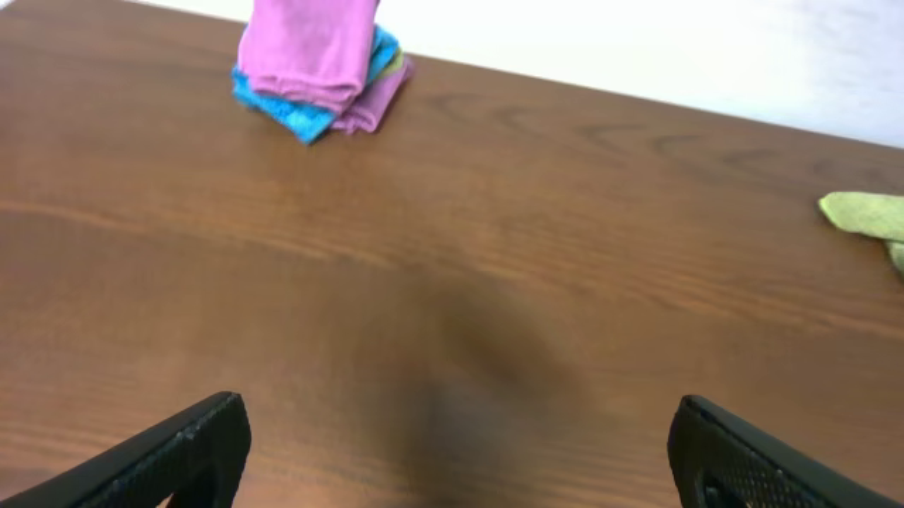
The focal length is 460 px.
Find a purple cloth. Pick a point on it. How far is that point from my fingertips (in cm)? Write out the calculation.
Where the fingertips would meet: pixel (450, 417), depth: about 9.5 cm
Purple cloth: pixel (308, 35), depth: about 42.8 cm
Forward = object depth - fingertip depth = 42.8 - 9.5 = 33.3 cm
Right of the fingertips: about -13.7 cm
Down from the fingertips: about -24.0 cm
Distance = sqrt(forward^2 + right^2 + down^2) = sqrt(33.3^2 + (-13.7)^2 + (-24.0)^2) = 43.3 cm
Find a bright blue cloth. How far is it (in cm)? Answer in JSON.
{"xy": [305, 119], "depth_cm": 45.9}
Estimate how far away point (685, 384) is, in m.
0.395
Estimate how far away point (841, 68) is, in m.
0.611
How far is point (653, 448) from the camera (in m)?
0.358
